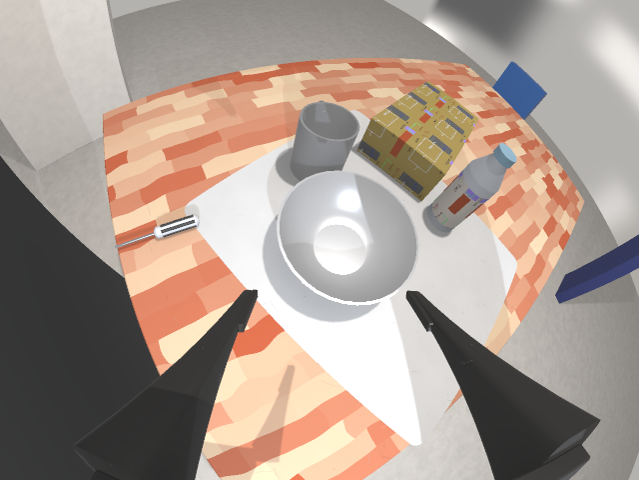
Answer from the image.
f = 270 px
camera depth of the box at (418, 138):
37 centimeters.
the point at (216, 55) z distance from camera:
189 centimeters.
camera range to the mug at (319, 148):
31 centimeters.
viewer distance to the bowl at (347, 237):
35 centimeters.
